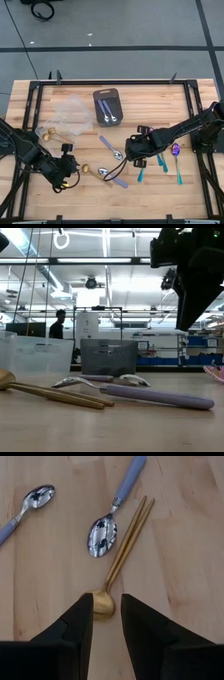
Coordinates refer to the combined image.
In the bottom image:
offset from gripper axis to the lavender-handled silver spoon seen at column 113, row 509 (inches): 0.7 to the right; 1.6 up
end effector lateral offset to the gold spoon seen at column 122, row 558 (inches): 1.1 to the right
the lavender-handled silver spoon seen at column 113, row 509 depth along approach from fingertips (inches): 7.1
